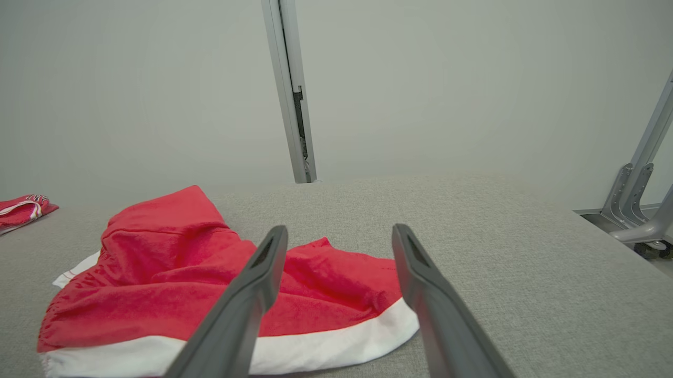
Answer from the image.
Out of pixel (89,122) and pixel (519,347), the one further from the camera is pixel (89,122).
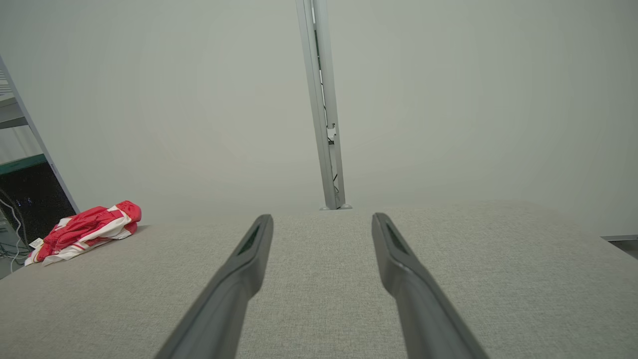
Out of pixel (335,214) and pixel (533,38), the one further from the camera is pixel (533,38).
